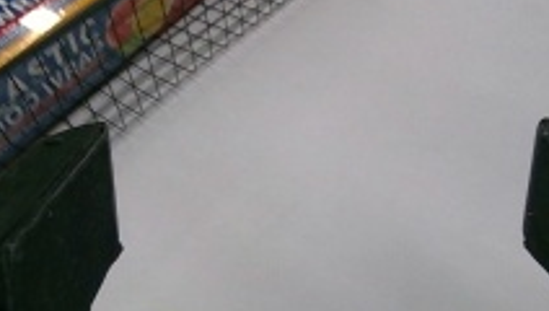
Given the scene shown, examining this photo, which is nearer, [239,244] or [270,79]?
[239,244]

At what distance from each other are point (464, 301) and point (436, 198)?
0.049m

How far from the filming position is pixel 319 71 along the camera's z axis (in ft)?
1.023

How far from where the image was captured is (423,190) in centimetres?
25.6

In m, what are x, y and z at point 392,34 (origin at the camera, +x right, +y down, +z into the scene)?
(0.069, -0.070, 0.323)

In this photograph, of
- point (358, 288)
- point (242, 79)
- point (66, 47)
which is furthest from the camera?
point (242, 79)

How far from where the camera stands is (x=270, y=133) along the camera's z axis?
28.7 centimetres

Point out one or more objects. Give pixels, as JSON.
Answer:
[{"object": "mesh", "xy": [115, 81]}]

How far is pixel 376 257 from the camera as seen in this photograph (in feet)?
0.783

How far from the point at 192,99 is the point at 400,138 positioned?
11.4 cm

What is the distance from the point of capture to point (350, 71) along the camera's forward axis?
30.9cm

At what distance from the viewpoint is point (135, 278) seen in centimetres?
24.5

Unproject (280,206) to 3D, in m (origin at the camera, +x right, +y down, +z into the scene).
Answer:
(0.003, 0.023, 0.260)

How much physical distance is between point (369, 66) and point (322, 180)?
3.20 inches

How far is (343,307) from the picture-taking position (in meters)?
0.227

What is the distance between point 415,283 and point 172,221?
110 millimetres

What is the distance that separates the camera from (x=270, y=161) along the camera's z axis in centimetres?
27.6

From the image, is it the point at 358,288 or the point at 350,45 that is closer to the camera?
the point at 358,288
